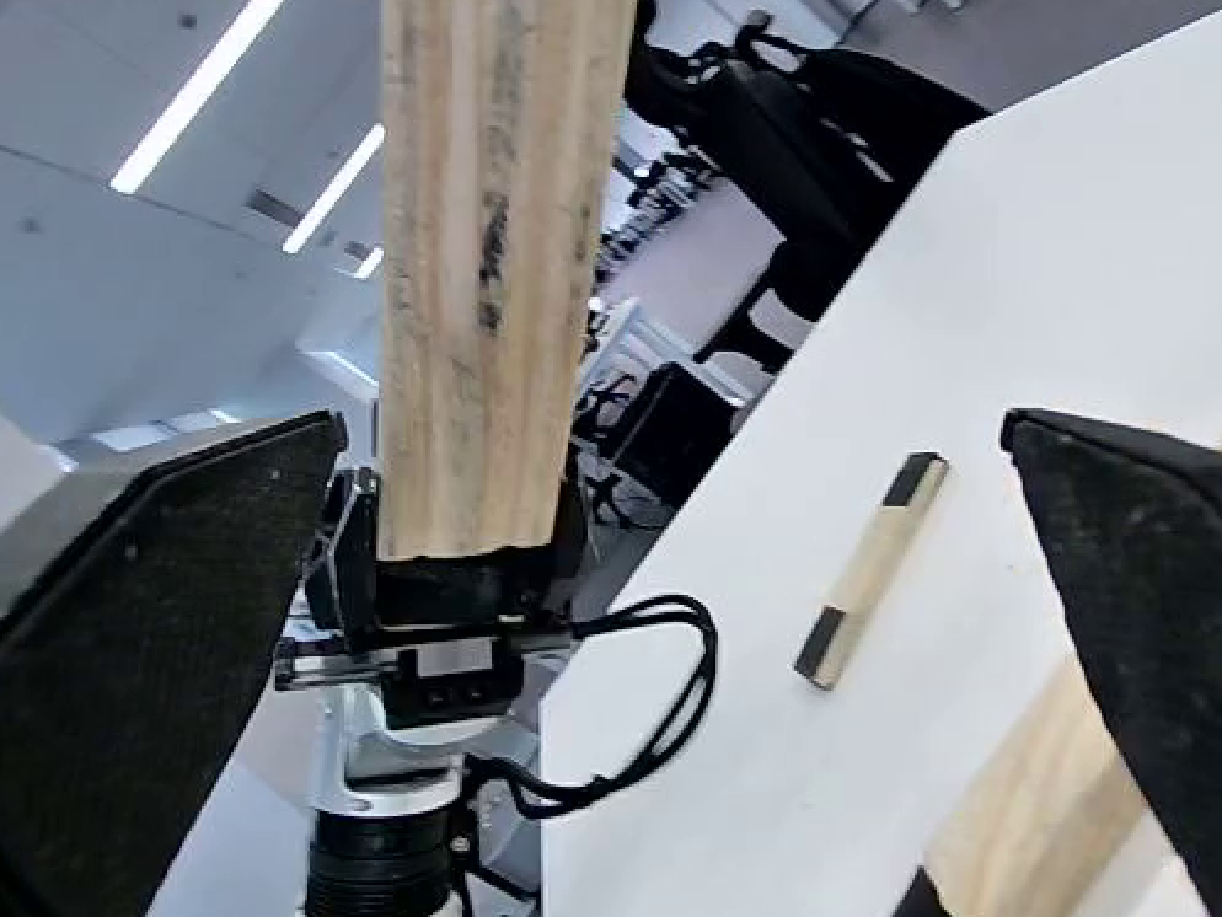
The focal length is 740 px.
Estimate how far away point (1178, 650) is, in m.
0.065
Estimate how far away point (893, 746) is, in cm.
32.0
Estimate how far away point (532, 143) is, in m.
0.139
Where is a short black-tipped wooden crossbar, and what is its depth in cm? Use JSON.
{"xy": [869, 601], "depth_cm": 39.1}
